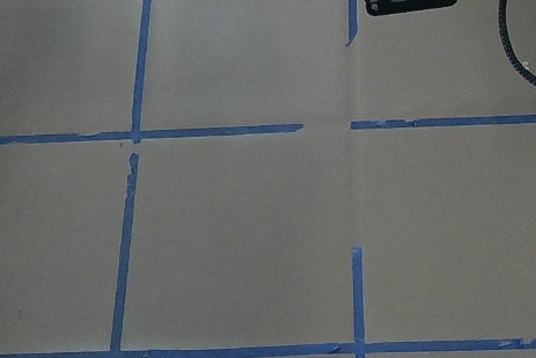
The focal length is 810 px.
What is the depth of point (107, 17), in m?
0.958
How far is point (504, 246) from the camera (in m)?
0.823
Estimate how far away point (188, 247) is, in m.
0.839
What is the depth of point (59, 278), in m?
0.831
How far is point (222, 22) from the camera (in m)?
0.949
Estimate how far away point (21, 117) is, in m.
0.908
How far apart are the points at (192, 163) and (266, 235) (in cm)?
11.7
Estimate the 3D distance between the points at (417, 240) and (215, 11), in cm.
36.3
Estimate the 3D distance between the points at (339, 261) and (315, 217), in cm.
5.2
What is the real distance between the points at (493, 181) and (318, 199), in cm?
18.4
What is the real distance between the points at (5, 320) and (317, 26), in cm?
46.0
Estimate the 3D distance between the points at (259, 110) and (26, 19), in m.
0.313
